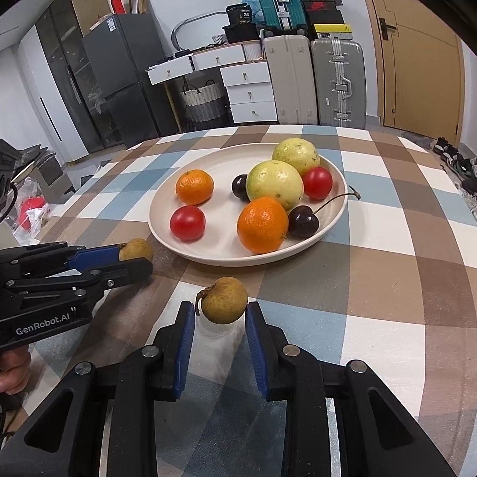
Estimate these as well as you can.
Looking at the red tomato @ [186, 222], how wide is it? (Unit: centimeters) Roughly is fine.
3 centimeters.

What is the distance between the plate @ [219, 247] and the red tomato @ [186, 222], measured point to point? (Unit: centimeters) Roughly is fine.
4 centimeters.

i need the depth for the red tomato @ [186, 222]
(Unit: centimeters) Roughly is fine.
21 centimeters.

